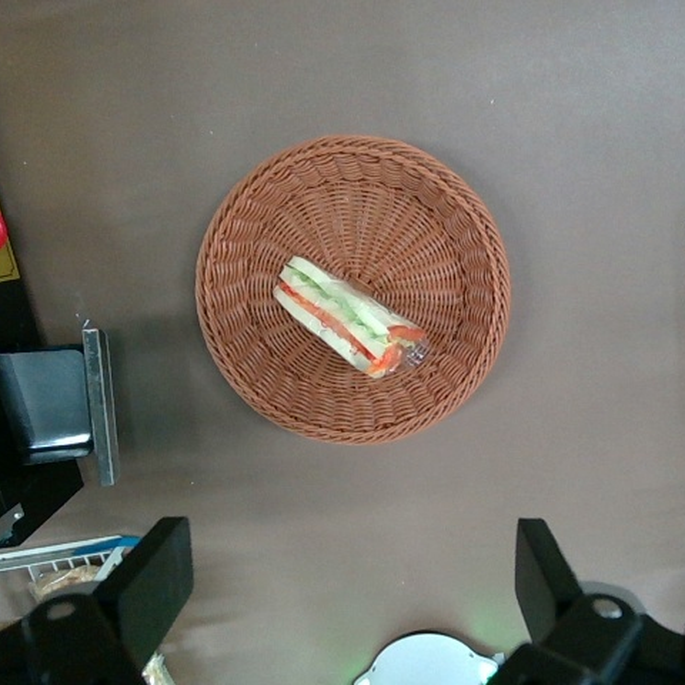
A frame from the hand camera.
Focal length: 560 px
Regardless of apparent size in the photo, which is smaller, the sandwich or the round reddish-brown basket at (239, 214)?
1: the sandwich 2: the round reddish-brown basket
=> 1
In the image, should the sandwich move up or down to reach the round reddish-brown basket at (239, 214)?
1: up 2: down
=> 1
Which horizontal direction does the sandwich take toward the round reddish-brown basket at (239, 214) in this image, right or left?
1: left 2: right
=> 1
